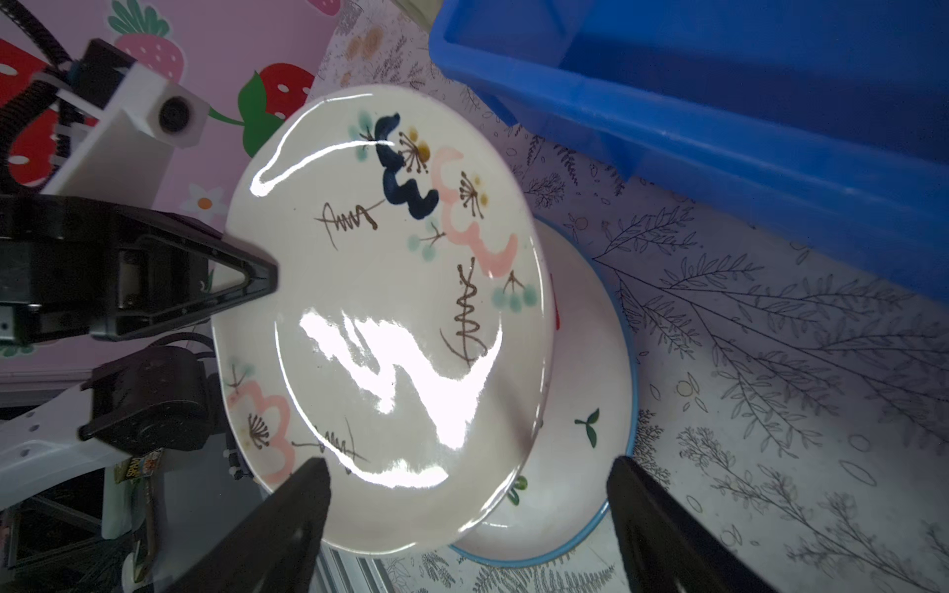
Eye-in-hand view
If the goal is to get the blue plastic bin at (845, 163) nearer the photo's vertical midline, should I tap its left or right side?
Right.
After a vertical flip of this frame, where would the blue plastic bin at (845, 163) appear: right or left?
Right.
